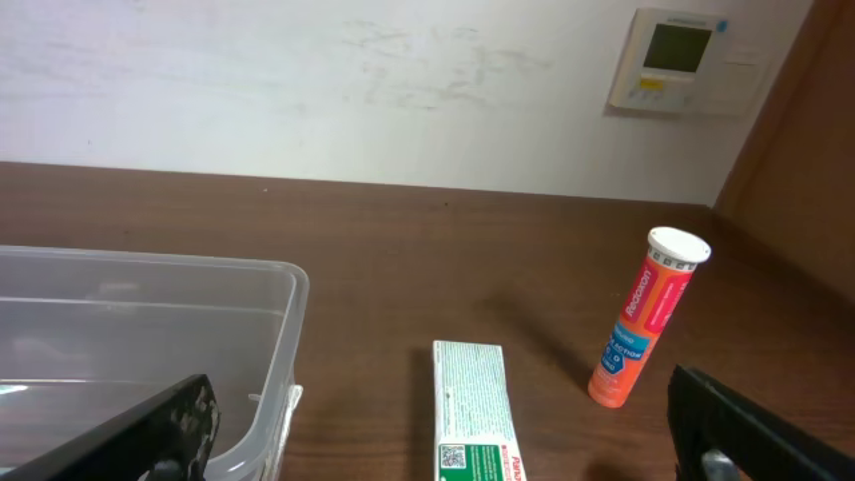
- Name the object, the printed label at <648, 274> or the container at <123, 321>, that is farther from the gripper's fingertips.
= container
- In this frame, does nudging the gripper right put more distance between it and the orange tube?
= No.
